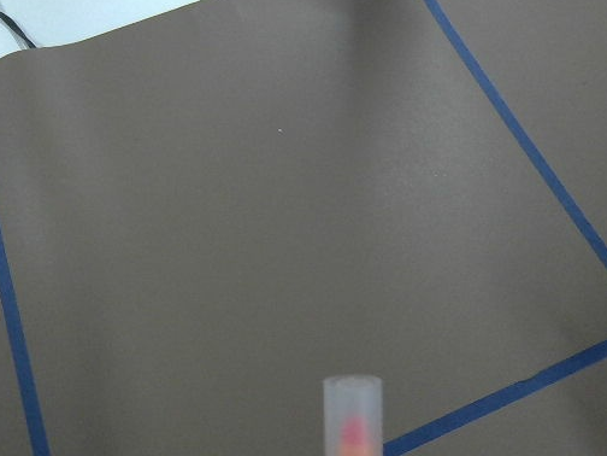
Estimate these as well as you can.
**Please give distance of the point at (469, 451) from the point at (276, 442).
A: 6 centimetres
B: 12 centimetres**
B

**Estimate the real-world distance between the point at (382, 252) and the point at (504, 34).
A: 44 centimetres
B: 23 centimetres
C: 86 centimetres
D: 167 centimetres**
B

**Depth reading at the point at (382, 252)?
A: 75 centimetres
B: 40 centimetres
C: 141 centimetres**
B

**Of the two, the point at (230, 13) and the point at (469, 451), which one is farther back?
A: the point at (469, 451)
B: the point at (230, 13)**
B

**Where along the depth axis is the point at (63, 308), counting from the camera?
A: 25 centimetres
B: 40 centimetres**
B

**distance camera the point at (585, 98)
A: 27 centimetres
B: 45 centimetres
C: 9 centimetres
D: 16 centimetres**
B

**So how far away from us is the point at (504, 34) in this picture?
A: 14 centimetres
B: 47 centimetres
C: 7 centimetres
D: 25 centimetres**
B

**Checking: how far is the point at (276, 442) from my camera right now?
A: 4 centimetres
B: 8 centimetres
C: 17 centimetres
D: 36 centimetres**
D

